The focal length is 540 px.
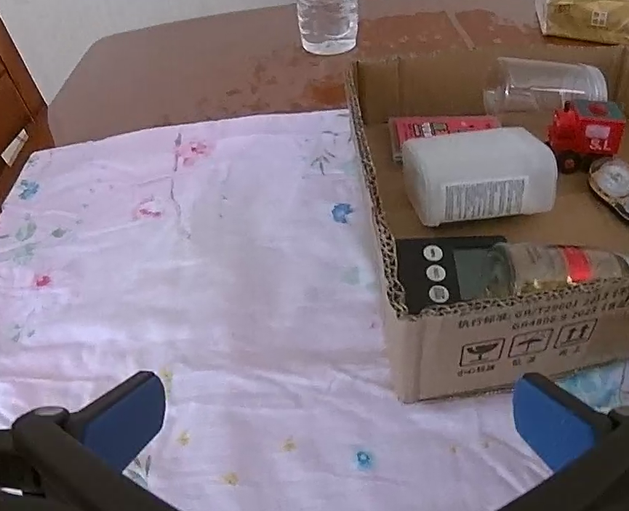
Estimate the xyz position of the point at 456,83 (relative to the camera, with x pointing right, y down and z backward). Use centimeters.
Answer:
(11.1, -13.5, -40.1)

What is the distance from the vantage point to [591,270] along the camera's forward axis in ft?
0.771

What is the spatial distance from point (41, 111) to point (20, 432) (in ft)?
1.880

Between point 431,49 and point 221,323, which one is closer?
point 221,323

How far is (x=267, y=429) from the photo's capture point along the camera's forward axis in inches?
10.42

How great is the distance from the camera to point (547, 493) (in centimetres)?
6.7

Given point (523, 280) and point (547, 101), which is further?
point (547, 101)

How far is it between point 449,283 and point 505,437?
3.51 inches

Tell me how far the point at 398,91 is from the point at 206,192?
166 millimetres

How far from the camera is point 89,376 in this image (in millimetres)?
294

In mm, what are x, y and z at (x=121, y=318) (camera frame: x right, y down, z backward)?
(-121, 39, -323)

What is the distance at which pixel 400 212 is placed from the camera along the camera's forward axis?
0.348 meters

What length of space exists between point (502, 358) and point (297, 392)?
0.107 m

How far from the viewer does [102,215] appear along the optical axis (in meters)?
0.395

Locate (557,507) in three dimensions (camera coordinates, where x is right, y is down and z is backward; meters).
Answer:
(0.033, 0.035, -0.064)

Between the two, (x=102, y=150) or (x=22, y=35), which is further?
(x=22, y=35)

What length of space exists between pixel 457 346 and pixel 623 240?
0.166 metres

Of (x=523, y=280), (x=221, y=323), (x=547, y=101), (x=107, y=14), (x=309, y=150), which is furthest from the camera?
(x=107, y=14)

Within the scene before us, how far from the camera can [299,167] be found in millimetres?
410

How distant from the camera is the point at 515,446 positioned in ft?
0.801

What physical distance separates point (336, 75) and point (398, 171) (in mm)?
186

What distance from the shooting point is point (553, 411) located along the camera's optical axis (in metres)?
0.110

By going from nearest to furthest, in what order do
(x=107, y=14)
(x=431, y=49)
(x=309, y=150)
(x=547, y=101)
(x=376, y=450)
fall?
(x=376, y=450)
(x=547, y=101)
(x=309, y=150)
(x=431, y=49)
(x=107, y=14)
